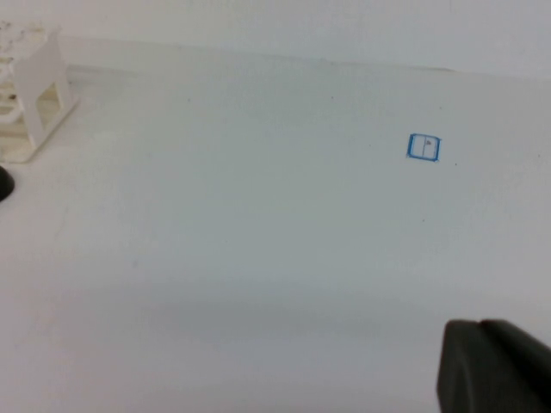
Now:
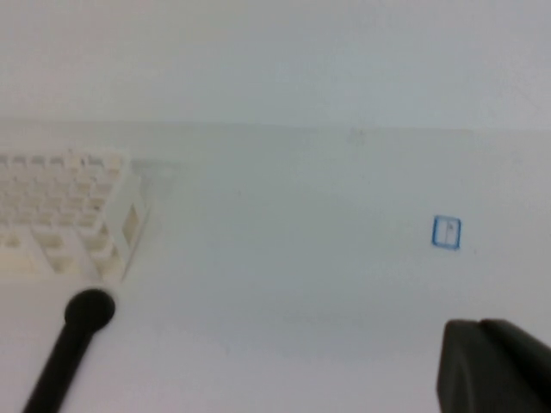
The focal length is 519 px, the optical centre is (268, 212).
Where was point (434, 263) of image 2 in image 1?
[409, 173]
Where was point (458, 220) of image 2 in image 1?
[437, 138]
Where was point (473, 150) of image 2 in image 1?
[451, 82]
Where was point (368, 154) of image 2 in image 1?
[337, 77]
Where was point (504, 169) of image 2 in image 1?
[485, 99]
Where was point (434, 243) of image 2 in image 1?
[409, 155]
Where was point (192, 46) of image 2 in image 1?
out of view
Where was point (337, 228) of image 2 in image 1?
[299, 135]
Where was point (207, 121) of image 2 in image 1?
[157, 35]
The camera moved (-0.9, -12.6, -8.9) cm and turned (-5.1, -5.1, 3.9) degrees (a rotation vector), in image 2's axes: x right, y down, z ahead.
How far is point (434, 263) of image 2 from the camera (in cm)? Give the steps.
Match in image 1: (409, 173)
Lens distortion: small
With the camera's turn undone = (409, 173) rotated by (5.1, 5.1, -3.9) degrees = (457, 113)
Shift in y = 113 - 263 = -150 px
Pixels from centre = 113 - 212 = -99 px
Depth = (focal length * move down - pixels from centre * move ahead) / shift = (519 * (-12.6) - (-99) * (-8.9)) / (-150) = (-6539.4 - 881.1) / (-150) = -7420.5 / (-150) = 49.5 cm
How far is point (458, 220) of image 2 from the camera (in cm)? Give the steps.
Match in image 1: (437, 138)
Lens distortion: small
With the camera's turn undone = (437, 138) rotated by (5.1, 5.1, -3.9) degrees = (486, 73)
Shift in y = 73 - 220 = -147 px
Pixels from centre = 73 - 212 = -139 px
Depth = (focal length * move down - pixels from centre * move ahead) / shift = (519 * (-12.6) - (-139) * (-8.9)) / (-147) = (-6539.4 - 1237.1) / (-147) = -7776.5 / (-147) = 52.9 cm
